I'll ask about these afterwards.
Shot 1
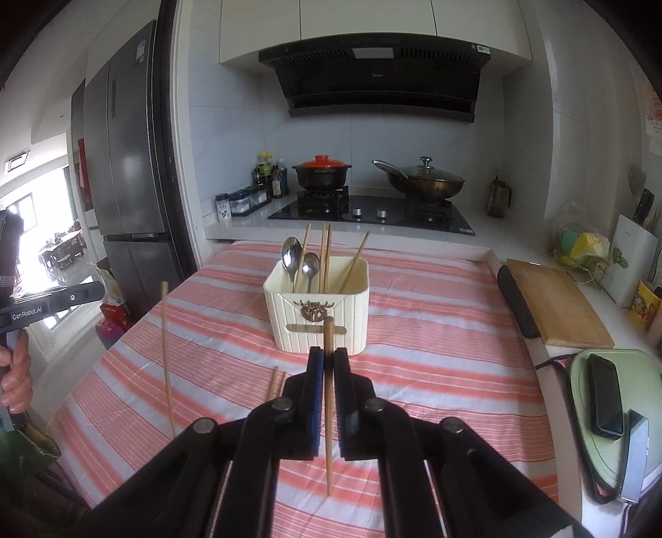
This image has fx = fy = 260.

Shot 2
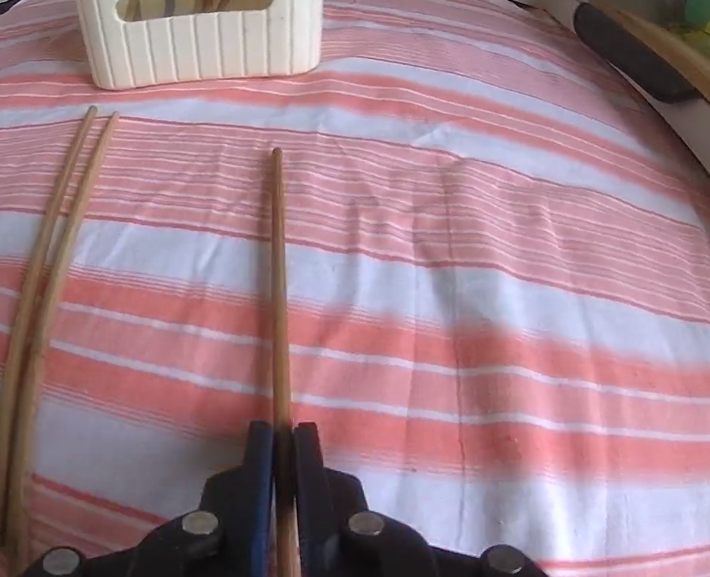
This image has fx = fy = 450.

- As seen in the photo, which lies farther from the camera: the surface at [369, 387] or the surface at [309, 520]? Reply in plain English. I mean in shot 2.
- The surface at [369, 387] is deeper.
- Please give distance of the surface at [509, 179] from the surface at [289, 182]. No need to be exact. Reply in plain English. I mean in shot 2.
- The distance is about 12 cm.
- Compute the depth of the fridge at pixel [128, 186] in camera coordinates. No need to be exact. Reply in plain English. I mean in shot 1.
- Maybe 87 cm.
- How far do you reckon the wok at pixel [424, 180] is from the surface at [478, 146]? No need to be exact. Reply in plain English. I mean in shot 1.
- My estimate is 54 cm.
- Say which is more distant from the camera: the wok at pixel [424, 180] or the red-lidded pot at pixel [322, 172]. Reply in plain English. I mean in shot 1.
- The red-lidded pot.
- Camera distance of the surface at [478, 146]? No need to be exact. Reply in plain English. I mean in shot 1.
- Approximately 94 cm.
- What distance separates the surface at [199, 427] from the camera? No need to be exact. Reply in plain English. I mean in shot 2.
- It's 12 cm away.
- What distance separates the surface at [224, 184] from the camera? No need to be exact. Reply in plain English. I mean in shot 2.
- The surface at [224, 184] sits about 19 cm away.
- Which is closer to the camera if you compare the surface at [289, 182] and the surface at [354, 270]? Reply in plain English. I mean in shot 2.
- The surface at [354, 270] is closer.
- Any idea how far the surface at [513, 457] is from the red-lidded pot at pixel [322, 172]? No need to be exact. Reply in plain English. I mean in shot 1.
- About 102 cm, straight-line.
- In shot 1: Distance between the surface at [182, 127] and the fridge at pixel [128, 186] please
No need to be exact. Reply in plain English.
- Best guess: 48 cm.
